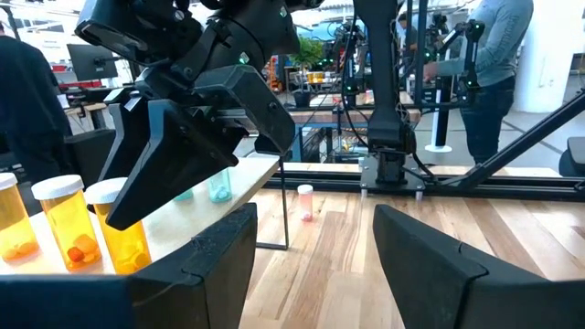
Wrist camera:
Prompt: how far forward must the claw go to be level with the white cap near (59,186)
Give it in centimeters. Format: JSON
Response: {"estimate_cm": 7.4}

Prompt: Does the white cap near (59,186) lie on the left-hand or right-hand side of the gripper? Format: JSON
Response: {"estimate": "left"}

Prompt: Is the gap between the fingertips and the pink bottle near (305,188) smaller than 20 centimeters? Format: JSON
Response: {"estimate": false}

